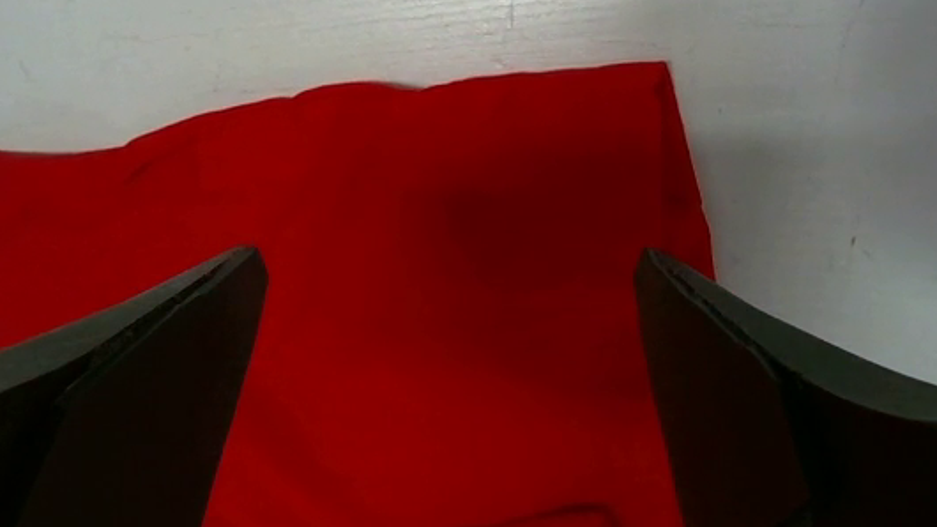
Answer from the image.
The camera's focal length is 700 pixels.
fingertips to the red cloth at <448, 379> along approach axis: 0.015 metres.
